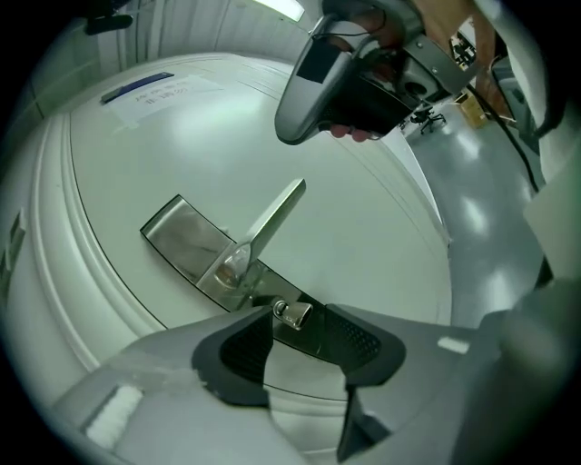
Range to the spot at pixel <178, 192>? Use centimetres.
14.5 centimetres
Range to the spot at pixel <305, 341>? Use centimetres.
13.6 centimetres
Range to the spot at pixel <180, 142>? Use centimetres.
16.3 centimetres
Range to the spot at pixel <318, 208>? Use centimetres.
23.1 centimetres
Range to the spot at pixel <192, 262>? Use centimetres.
12.6 centimetres
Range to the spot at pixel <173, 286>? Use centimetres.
11.3 centimetres
